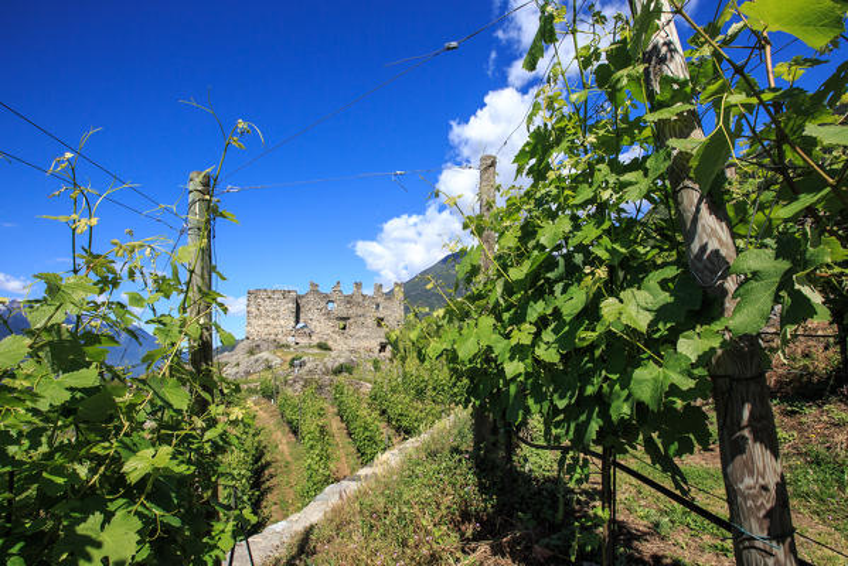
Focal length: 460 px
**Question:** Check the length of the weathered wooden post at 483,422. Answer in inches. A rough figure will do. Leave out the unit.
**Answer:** 87

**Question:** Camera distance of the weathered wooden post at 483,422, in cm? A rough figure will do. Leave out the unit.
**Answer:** 333

